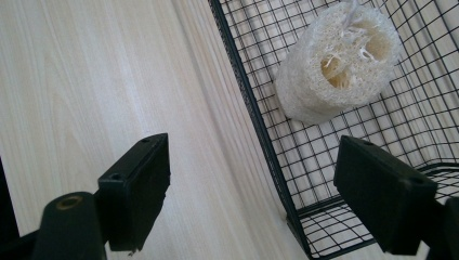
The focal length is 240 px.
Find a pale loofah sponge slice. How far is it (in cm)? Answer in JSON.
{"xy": [337, 67], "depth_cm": 14.1}
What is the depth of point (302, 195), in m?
0.212
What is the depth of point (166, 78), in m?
0.229
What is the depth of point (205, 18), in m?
0.233
